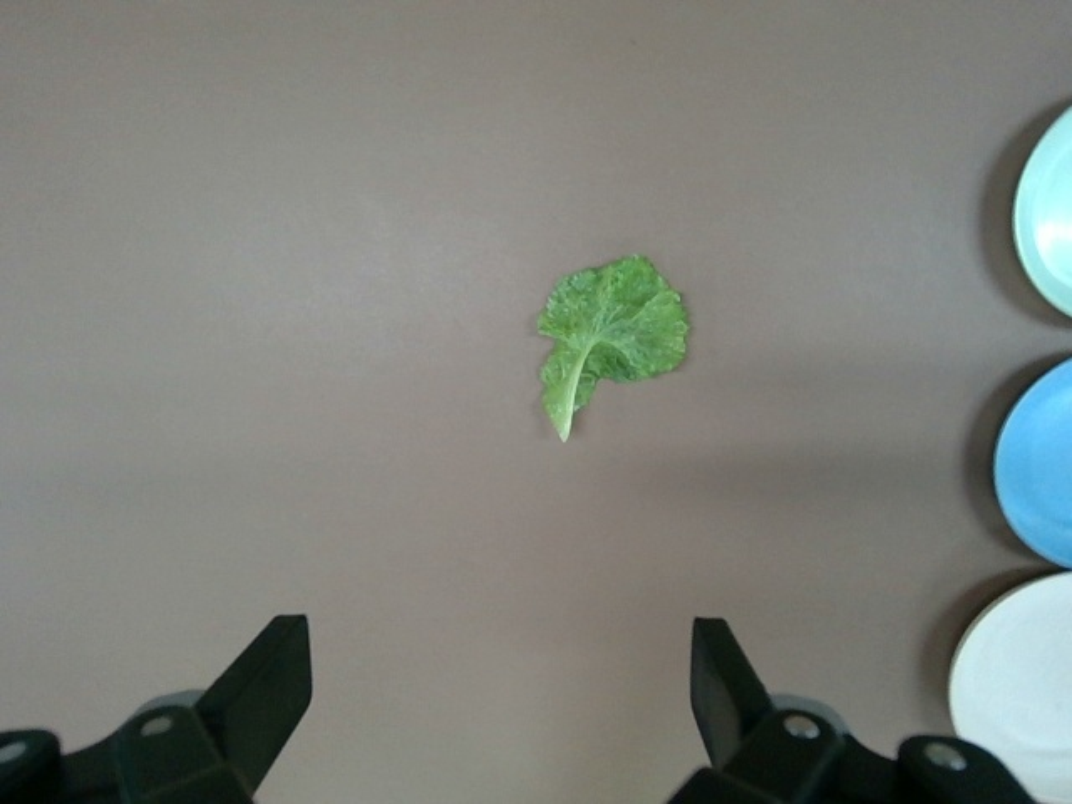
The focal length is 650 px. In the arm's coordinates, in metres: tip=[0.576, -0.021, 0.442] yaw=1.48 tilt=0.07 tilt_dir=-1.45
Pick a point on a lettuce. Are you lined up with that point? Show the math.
Lettuce: at (615, 319)
Spot straight below the gripper: (565, 428)
Gap right in the image ≈ 0.045 m
Gap up in the image ≈ 0.098 m
Image right, in the arm's axes = (cos(yaw), sin(yaw)) = (cos(1.48), sin(1.48)) = (0.091, 0.996)
Image up, in the arm's axes = (-sin(yaw), cos(yaw)) = (-0.996, 0.091)
Move = gap right × image right + gap up × image up = 0.045 × (0.091, 0.996) + 0.098 × (-0.996, 0.091) = (-0.094, 0.054) m
Goal = tip + move = (0.576, -0.021) + (-0.094, 0.054) = (0.482, 0.033) m
Length of the move = √((-0.094)² + 0.054²) = 0.108 m
Lined up (within 0.02 m)? 0.108 ≥ 0.02, so no
